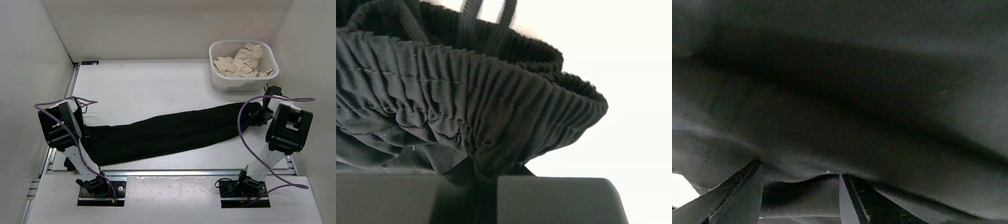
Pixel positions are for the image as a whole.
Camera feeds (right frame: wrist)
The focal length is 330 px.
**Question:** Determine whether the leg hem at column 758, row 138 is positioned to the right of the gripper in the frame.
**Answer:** no

